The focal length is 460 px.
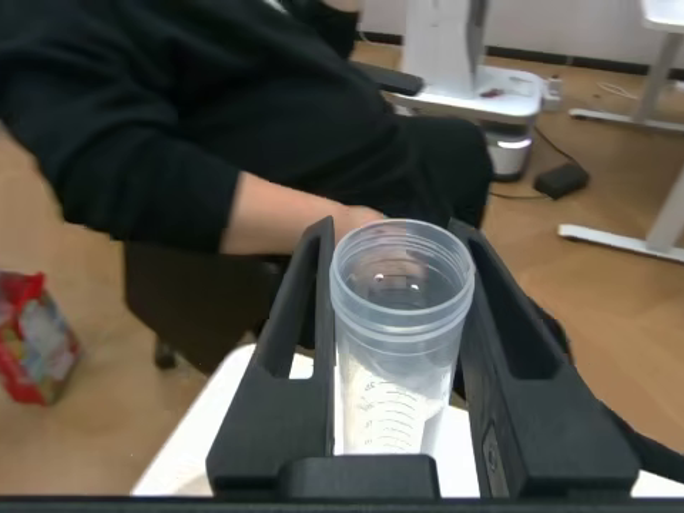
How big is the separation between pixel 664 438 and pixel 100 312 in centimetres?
150.7

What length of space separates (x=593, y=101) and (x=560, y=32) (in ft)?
2.010

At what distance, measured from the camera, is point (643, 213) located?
1.650 metres

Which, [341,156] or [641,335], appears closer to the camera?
[341,156]

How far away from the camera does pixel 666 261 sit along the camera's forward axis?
146.1cm

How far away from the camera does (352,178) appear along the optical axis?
62.1 centimetres

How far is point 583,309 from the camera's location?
1.324 metres

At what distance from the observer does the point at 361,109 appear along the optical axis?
2.074 feet

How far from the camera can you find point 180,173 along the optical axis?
467 millimetres

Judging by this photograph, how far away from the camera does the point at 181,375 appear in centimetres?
119.3

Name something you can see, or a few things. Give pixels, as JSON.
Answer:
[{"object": "emptied tube", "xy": [401, 335]}]

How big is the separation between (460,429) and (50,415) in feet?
3.731

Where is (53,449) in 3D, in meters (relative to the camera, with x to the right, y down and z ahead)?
(-0.655, 0.439, 1.052)

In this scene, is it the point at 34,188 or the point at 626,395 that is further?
the point at 34,188

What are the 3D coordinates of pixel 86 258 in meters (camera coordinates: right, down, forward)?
(-0.838, 0.007, 1.521)

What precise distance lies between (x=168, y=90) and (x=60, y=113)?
126mm

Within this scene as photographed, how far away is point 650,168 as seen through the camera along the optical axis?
73.33 inches

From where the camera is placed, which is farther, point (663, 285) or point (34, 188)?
point (34, 188)
